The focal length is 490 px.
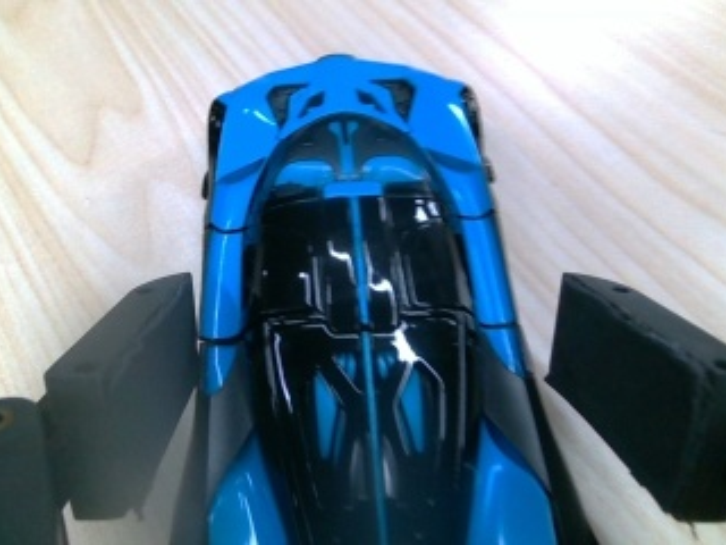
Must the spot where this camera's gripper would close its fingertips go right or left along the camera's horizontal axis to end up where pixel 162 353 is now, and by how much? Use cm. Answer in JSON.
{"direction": "left", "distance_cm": 3.3}

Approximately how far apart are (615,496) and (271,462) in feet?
0.24

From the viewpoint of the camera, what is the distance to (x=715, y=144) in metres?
0.15

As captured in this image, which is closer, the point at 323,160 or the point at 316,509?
the point at 316,509

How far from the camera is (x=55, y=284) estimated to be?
12.3 centimetres

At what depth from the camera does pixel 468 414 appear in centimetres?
8.2

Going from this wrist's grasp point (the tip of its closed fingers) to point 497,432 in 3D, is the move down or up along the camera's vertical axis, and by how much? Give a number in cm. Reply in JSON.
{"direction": "down", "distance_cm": 1.7}

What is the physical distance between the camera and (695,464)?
6.5 cm

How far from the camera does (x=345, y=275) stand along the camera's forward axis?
3.48 inches

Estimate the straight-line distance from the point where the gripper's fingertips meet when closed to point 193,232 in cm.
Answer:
5.4

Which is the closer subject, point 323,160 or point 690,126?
point 323,160

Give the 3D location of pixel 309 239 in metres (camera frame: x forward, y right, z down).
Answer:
(0.093, -0.010, -0.006)

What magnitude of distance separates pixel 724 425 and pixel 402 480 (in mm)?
43

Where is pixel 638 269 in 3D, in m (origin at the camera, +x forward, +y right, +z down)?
(0.129, 0.070, -0.001)

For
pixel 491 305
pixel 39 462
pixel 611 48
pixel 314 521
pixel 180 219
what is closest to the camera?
pixel 39 462

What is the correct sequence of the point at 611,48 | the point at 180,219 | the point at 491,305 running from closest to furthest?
the point at 491,305, the point at 180,219, the point at 611,48

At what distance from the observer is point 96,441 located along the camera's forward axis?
0.06 metres

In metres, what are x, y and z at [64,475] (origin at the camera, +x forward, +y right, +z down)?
(0.063, -0.040, 0.027)

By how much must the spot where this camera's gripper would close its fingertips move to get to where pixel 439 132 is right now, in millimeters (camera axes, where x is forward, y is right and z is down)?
(2, 16, -41)

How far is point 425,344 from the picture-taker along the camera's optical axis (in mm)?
84

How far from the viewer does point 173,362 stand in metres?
0.08

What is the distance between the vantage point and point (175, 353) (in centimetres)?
8.0

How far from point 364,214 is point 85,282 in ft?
0.26

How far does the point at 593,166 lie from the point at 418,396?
3.85 inches

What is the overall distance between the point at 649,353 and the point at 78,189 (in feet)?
0.47

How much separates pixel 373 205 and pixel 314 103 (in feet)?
0.13
